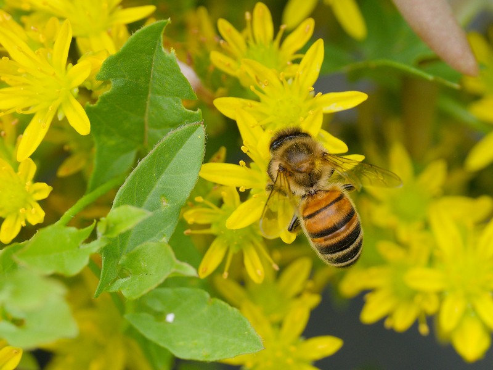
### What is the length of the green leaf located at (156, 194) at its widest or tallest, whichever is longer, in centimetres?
1.6 centimetres

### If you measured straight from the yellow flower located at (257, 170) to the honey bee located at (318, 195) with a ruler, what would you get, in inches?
0.2 inches

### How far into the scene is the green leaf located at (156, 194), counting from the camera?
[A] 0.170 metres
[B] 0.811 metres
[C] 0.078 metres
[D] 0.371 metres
C

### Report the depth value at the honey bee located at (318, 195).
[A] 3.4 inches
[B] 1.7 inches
A

